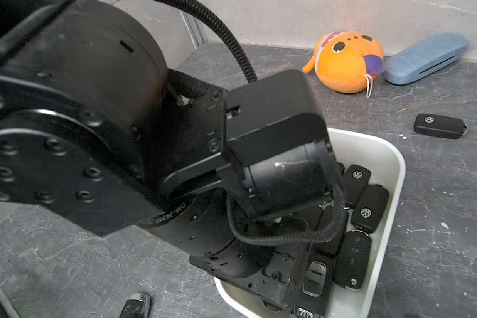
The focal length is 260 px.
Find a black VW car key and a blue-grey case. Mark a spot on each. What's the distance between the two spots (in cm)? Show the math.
Black VW car key: at (352, 262), depth ~ 29.8 cm
Blue-grey case: at (442, 48), depth ~ 46.7 cm
Difference across the image ~ 37.4 cm
Depth difference = 46.7 - 29.8 = 16.9 cm
Distance = sqrt(difference across the image**2 + depth difference**2) = sqrt(37.4**2 + 16.9**2) = 41.0 cm
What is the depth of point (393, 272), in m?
0.301
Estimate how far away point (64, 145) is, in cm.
8.3
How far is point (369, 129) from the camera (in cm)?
44.1
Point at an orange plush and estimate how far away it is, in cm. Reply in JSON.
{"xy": [347, 61], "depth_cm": 43.5}
